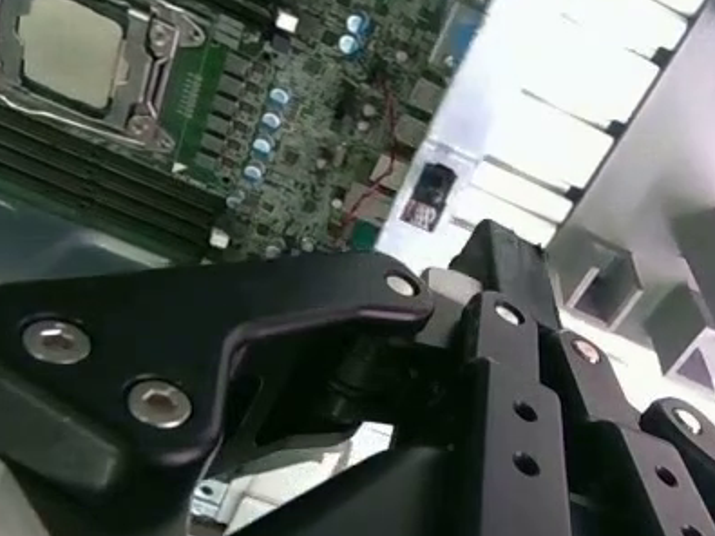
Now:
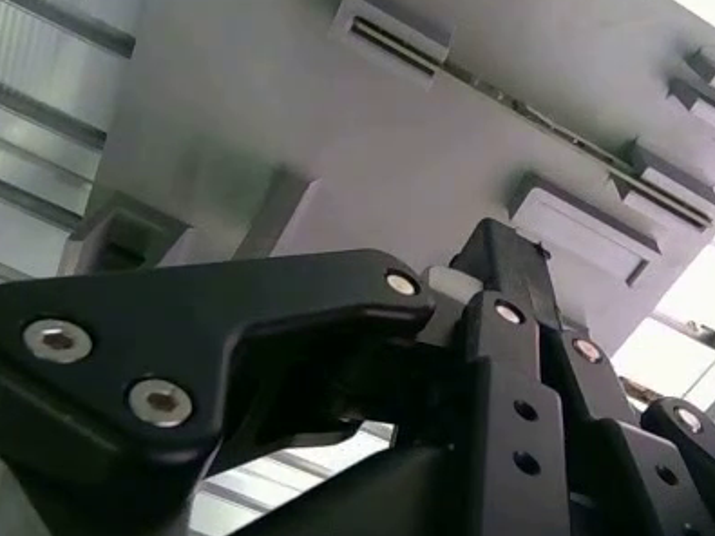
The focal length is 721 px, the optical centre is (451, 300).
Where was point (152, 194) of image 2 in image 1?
[610, 232]
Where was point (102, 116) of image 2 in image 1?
[581, 178]
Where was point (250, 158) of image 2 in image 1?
[690, 204]
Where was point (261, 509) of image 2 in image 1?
hidden
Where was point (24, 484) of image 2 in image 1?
on the gripper
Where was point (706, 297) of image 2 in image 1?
out of view
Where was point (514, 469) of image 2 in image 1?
on the gripper
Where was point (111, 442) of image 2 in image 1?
on the gripper
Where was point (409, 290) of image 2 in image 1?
on the gripper
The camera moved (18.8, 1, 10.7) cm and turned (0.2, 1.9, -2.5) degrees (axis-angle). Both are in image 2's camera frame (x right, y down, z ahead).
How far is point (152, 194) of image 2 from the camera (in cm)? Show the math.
In image 1: (610, 232)
Lens distortion: small
Corrected for the turn = (610, 232) rotated by (-0.2, -1.9, 2.5) degrees = (588, 241)
Parallax in x = 588 - 152 = 436 px
Pixels from centre = 588 - 451 = 137 px
Depth = (focal length * move right - pixels from centre * move ahead) / parallax = (721 * 18.8 - 137 * 10.7) / 436 = (13554.8 - 1465.9) / 436 = 12088.9 / 436 = 27.7 cm
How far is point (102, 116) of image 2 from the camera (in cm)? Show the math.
In image 1: (581, 178)
Lens distortion: small
Corrected for the turn = (581, 178) rotated by (-0.2, -1.9, 2.5) degrees = (561, 186)
Parallax in x = 561 - 102 = 459 px
Pixels from centre = 561 - 451 = 110 px
Depth = (focal length * move right - pixels from centre * move ahead) / parallax = (721 * 18.8 - 110 * 10.7) / 459 = (13554.8 - 1177) / 459 = 12377.8 / 459 = 27.0 cm
